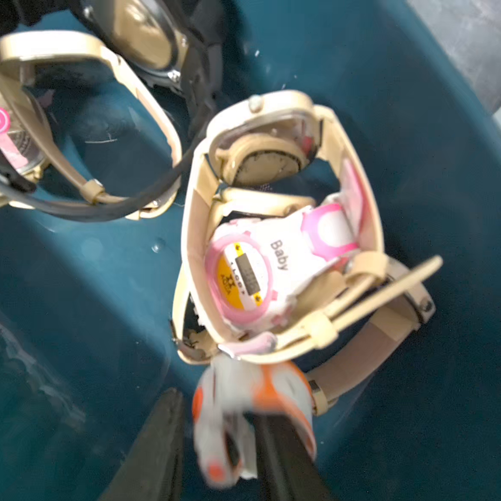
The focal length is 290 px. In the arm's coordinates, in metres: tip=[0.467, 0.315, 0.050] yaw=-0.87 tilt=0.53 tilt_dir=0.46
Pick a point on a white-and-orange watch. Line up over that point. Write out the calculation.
White-and-orange watch: at (278, 386)
Spot straight below the gripper: (208, 378)
Offset right in the picture ≈ 0.013 m
Offset up in the picture ≈ 0.015 m, after correcting for the viewing angle (in raw pixels, the point is below the landing spot)
Picture right, in the arm's axes = (cos(yaw), sin(yaw)) = (cos(-0.87), sin(-0.87)) = (0.645, -0.764)
Picture up, in the arm's axes = (-sin(yaw), cos(yaw)) = (0.764, 0.645)
Move = offset right × picture right + offset up × picture up = 0.013 × (0.645, -0.764) + 0.015 × (0.764, 0.645) = (0.020, 0.000) m
New position = tip + move = (0.467, 0.315) + (0.020, 0.000) = (0.487, 0.315) m
Length of the move = √(0.020² + 0.000²) = 0.02000 m
Lined up to begin with (within 0.02 m)? 0.02000 ≥ 0.02, so no
